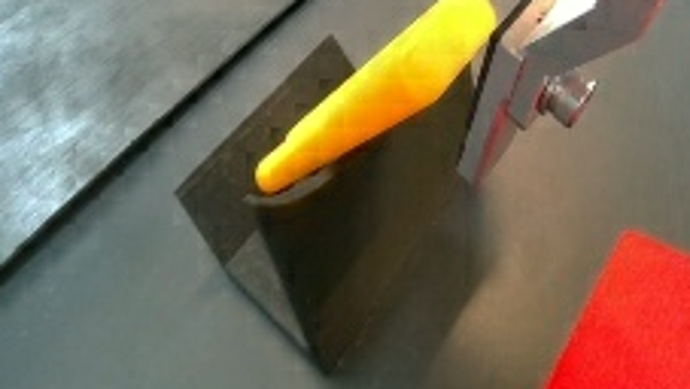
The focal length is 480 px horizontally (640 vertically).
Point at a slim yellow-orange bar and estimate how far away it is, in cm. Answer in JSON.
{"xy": [420, 65], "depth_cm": 12.9}
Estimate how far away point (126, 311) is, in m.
0.259
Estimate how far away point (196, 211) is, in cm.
24.7
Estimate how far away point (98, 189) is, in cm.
34.7
